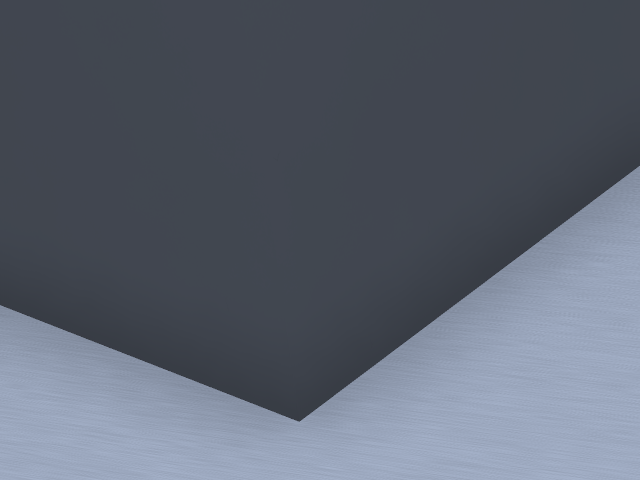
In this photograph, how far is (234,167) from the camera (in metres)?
0.505

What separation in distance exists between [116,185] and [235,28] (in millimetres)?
94

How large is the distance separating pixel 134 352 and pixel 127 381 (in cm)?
1.5

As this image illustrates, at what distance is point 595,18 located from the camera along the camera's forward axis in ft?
2.047

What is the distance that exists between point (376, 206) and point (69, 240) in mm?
114

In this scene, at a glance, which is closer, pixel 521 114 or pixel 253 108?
pixel 253 108

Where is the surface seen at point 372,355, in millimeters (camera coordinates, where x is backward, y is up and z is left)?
(-562, -39, -18)

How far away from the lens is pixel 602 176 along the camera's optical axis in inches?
25.81

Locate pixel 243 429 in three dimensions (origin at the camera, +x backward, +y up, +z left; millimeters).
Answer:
(-538, -62, 25)

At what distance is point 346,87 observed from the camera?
0.518m

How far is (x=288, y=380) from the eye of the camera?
0.533 metres

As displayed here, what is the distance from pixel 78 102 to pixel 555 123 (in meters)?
0.185

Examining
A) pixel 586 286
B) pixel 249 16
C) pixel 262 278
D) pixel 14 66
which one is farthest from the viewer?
pixel 586 286

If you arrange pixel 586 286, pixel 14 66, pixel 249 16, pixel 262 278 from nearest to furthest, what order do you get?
pixel 249 16, pixel 262 278, pixel 14 66, pixel 586 286

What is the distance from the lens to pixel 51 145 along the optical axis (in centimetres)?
56.4

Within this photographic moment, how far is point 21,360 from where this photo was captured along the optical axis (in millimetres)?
593

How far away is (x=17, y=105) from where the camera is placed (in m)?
0.567

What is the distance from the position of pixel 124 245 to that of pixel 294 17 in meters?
0.114

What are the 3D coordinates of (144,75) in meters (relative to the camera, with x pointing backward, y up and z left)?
(-0.514, 0.051, 0.055)

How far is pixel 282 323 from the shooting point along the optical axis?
52.2cm

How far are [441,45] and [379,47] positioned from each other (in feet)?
0.111

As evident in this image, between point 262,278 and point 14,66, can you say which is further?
point 14,66
